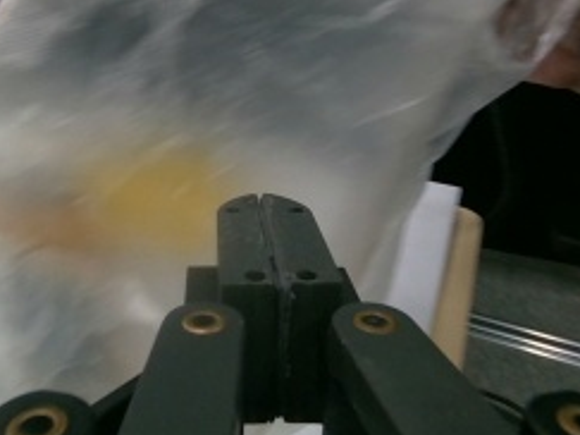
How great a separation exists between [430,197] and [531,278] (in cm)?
109.7

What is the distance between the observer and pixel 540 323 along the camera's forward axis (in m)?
1.38

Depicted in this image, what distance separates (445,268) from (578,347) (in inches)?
41.01

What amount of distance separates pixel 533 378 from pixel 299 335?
1307 mm

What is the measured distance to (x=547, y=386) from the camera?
122.0cm

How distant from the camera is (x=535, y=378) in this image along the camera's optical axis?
1233 millimetres

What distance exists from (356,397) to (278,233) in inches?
1.53

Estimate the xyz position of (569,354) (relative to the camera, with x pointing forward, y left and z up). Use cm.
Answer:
(130.3, -63.2, -31.4)

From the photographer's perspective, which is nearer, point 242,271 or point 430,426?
point 430,426

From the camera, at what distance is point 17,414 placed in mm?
55

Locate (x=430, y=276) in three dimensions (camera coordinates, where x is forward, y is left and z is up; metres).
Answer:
(0.453, -0.114, -0.048)

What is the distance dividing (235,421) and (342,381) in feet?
0.07

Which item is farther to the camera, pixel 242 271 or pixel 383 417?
pixel 242 271

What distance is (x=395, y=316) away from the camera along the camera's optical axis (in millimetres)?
77

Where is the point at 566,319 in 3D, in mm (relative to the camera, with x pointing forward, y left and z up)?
(1407, -678, -251)

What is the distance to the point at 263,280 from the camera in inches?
3.27

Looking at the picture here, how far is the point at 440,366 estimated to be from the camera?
0.07 meters

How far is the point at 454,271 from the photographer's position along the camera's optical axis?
0.47m

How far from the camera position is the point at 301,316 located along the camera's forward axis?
0.08m
